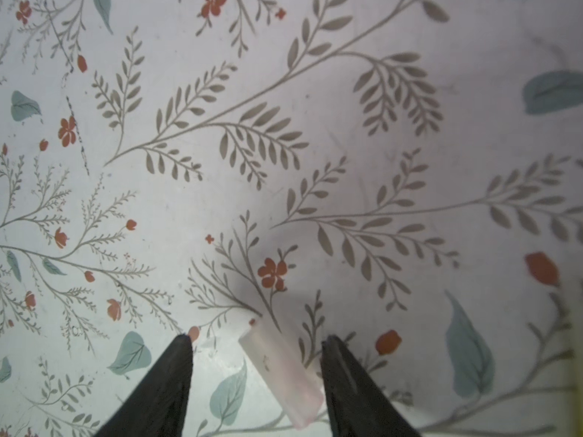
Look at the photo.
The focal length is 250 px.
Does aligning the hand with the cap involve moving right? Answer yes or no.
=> Yes.
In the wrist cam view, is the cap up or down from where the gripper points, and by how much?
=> 1.9 cm down.
